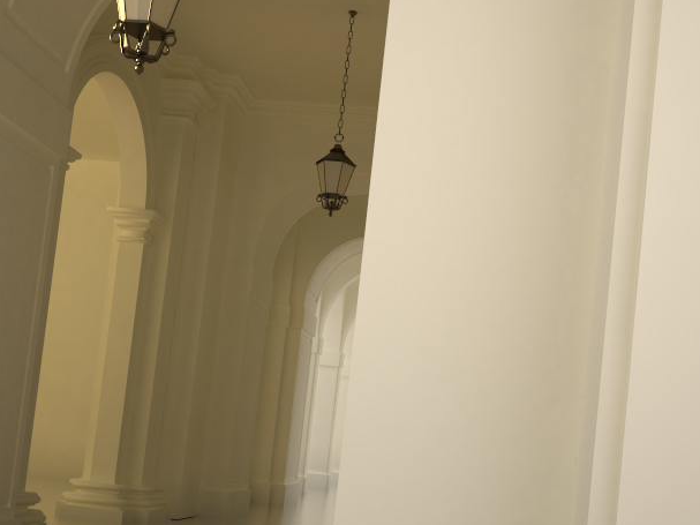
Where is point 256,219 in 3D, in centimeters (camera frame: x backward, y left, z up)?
(-1615, 147, 66)

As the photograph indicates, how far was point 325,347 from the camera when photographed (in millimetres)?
29355

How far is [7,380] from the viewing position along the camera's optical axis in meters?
8.27

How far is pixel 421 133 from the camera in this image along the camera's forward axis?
2.49 m

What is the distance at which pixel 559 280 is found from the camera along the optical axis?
2.38 m

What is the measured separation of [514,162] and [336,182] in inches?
387

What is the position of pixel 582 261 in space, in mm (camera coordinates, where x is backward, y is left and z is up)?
(-2379, -547, 1)

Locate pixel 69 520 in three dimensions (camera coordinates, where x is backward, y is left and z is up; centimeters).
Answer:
(-1276, 361, -331)

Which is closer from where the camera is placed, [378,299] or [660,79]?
[660,79]

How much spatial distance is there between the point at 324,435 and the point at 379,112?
26894mm

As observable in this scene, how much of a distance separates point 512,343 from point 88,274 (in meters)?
19.7

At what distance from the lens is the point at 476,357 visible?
237 centimetres

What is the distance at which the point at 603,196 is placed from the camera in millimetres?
2336

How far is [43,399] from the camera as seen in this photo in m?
20.8

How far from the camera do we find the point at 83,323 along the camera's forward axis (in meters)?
21.0

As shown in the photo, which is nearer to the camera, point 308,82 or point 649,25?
point 649,25

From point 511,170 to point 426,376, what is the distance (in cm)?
53

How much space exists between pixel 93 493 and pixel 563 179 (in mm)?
12164

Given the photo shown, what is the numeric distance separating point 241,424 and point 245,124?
15.7 feet

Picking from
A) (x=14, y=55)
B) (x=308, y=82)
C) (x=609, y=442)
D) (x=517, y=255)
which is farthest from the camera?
(x=308, y=82)

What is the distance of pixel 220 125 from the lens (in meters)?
15.5

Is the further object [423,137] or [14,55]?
[14,55]

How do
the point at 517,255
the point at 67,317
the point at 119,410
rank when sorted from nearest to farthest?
the point at 517,255, the point at 119,410, the point at 67,317
